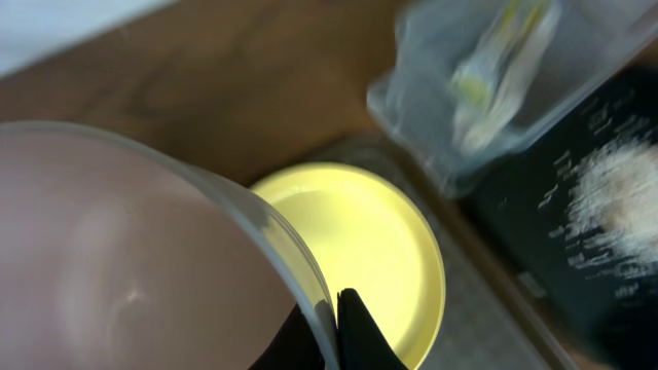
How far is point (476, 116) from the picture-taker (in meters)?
0.32

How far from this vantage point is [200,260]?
12.5 centimetres

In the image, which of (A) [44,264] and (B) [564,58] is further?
(B) [564,58]

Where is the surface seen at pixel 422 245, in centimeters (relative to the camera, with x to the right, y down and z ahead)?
(7.6, 5.0, 28.1)

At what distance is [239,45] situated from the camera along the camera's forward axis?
35.2 cm

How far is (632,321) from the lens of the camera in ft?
0.95

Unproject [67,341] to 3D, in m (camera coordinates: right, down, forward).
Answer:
(-0.092, 0.054, 0.115)

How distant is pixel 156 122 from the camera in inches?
12.40

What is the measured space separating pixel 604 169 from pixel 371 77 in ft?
0.84

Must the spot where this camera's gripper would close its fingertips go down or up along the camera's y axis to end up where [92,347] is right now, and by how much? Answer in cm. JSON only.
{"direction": "down", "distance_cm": 2.4}

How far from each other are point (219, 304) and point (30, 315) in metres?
0.06

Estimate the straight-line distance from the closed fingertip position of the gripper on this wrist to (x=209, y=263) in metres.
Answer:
0.05

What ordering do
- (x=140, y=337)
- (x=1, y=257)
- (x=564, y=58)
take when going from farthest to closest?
1. (x=564, y=58)
2. (x=140, y=337)
3. (x=1, y=257)

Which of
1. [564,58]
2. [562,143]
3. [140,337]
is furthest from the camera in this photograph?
[564,58]

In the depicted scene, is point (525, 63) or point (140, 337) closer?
point (140, 337)

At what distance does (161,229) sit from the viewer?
12.3 cm

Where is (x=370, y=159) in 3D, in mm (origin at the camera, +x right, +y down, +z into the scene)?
(37, -25, 319)

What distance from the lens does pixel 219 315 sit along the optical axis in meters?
0.12

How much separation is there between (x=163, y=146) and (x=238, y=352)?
0.789 feet

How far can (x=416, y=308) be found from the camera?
269 millimetres

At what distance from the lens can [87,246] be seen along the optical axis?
118mm

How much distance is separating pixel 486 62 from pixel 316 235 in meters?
0.24

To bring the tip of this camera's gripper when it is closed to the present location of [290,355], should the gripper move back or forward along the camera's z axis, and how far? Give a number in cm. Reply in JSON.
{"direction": "back", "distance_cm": 3.6}

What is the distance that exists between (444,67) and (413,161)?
0.10m

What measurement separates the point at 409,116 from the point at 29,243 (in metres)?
0.30

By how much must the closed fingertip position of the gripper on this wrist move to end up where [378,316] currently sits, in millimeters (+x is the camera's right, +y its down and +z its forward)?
(39, 73, 177)

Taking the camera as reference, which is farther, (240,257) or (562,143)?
(562,143)
